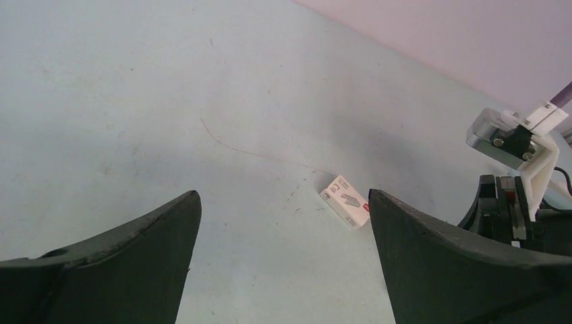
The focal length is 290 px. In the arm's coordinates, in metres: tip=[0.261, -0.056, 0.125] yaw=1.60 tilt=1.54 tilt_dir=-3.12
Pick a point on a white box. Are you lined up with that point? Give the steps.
White box: pixel (344, 199)
Where the gripper would land if lowered straight down: (228, 267)
Offset right in the picture ≈ 0.110 m
Offset up in the picture ≈ 0.080 m
Picture right, in the arm's axes = (cos(yaw), sin(yaw)) = (cos(1.60), sin(1.60)) = (-0.029, 1.000)
Picture up, in the arm's axes = (-sin(yaw), cos(yaw)) = (-1.000, -0.029)
Move = offset right · picture right + offset up · picture up = 0.110 · (-0.029, 1.000) + 0.080 · (-1.000, -0.029) = (-0.083, 0.108) m
New position = tip + move = (0.261, -0.056) + (-0.083, 0.108) = (0.178, 0.052) m
Distance to move = √((-0.083)² + 0.108²) = 0.136 m
Lined up (within 0.02 m)? 0.136 ≥ 0.02, so no
